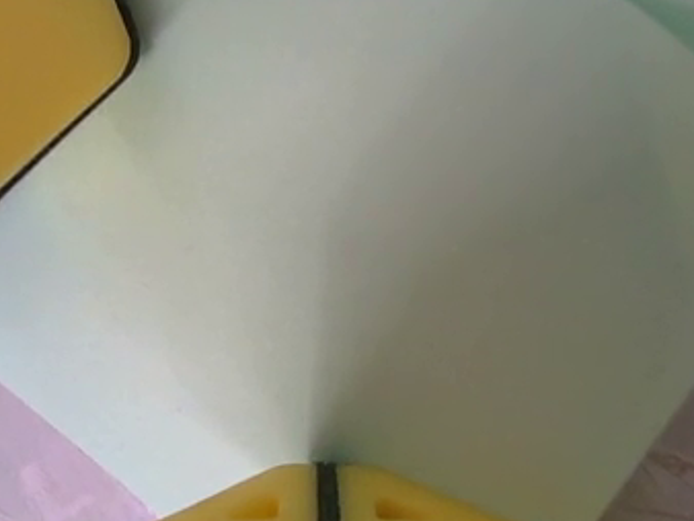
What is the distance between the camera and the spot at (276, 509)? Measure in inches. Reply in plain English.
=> The distance between the lens and the spot at (276, 509) is 3.2 inches.
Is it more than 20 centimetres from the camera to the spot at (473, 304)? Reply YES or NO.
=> NO
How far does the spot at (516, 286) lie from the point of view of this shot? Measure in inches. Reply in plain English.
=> Relative to the camera, the spot at (516, 286) sits at a depth of 2.7 inches.
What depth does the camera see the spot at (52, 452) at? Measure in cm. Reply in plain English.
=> The spot at (52, 452) appears at a camera distance of 13.9 centimetres.
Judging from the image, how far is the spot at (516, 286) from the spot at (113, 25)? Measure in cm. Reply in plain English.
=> The direct distance between the spot at (516, 286) and the spot at (113, 25) works out to 4.4 centimetres.
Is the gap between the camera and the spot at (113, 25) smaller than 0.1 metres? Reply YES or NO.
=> YES
